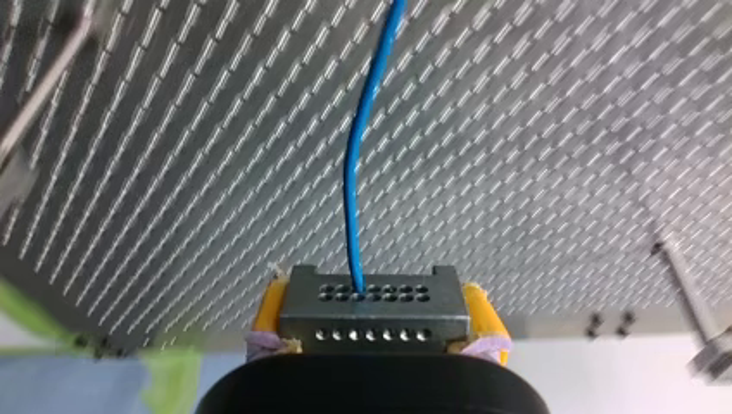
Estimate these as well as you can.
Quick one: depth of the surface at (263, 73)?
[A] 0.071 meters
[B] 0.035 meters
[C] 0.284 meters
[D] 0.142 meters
[C] 0.284 meters
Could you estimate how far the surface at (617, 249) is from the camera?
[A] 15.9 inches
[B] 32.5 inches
[A] 15.9 inches
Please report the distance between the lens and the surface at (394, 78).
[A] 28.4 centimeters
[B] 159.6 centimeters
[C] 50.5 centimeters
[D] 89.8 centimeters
[A] 28.4 centimeters
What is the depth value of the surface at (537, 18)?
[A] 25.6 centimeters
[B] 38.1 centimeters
[A] 25.6 centimeters
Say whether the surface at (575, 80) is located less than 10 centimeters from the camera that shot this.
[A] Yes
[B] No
[B] No
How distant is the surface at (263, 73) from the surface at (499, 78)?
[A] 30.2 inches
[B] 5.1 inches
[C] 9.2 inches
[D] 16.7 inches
[B] 5.1 inches
